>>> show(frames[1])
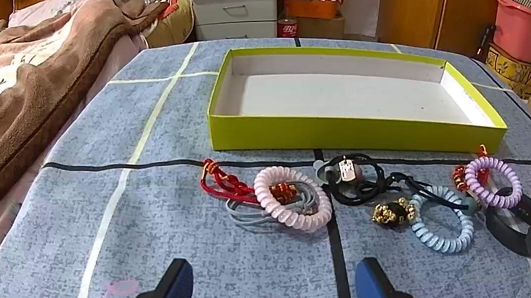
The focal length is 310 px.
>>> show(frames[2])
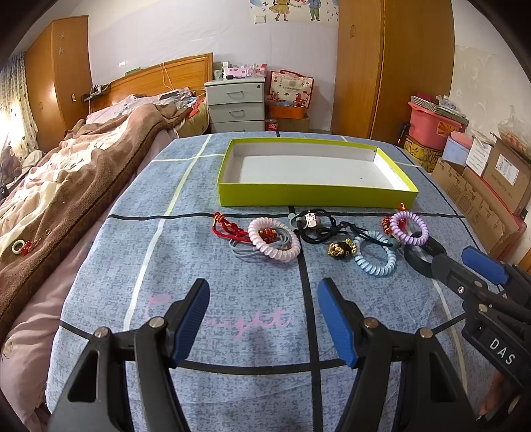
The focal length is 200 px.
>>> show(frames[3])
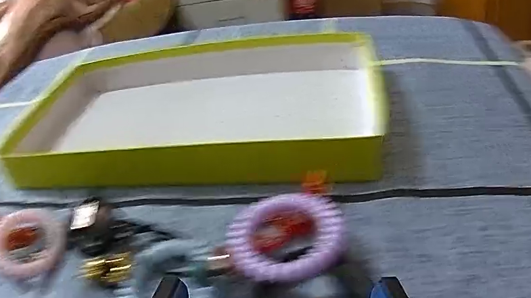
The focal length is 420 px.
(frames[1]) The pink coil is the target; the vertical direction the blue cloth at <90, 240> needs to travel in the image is up.
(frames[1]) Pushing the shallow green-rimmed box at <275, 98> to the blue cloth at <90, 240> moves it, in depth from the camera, closer
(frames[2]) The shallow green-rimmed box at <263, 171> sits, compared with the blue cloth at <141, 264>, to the right in the photo.
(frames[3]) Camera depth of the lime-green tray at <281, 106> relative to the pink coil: farther.
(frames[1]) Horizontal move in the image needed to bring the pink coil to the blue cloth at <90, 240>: left.
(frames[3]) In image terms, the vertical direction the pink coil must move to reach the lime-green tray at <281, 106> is up.
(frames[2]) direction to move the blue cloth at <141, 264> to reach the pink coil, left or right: right
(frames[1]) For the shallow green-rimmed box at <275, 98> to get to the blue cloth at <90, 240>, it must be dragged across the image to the left.
